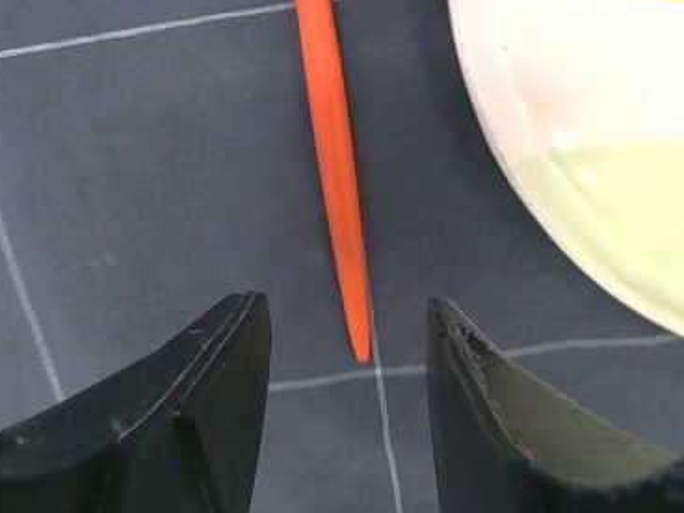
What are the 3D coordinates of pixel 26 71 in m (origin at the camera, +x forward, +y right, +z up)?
(0.171, -0.074, 0.043)

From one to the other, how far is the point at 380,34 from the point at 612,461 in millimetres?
122

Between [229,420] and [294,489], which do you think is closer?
[229,420]

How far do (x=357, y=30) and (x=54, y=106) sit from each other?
74mm

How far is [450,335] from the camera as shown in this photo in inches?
4.48

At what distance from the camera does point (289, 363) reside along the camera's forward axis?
0.20 meters

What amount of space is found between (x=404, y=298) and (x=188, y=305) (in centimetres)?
5.6

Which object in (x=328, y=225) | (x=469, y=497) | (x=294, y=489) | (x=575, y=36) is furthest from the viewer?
(x=294, y=489)

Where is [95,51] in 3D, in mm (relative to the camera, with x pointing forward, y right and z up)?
(169, -57, 48)

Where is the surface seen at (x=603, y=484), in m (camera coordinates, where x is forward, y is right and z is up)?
(0.041, 0.015, -0.013)

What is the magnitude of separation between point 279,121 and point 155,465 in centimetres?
11.3

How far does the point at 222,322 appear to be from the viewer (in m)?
0.12

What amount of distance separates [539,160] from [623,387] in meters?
0.07

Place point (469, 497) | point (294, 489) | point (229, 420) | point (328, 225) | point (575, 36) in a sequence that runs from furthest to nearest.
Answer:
1. point (294, 489)
2. point (328, 225)
3. point (575, 36)
4. point (229, 420)
5. point (469, 497)

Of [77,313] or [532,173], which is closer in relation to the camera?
[532,173]

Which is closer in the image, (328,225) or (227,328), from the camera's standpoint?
(227,328)

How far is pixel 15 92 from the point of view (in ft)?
0.56

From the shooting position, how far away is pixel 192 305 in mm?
192

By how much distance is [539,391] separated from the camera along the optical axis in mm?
93

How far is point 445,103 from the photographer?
17.0cm

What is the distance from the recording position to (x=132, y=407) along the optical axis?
3.44 inches

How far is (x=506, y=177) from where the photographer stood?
16.7 cm

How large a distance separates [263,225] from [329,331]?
0.03 meters
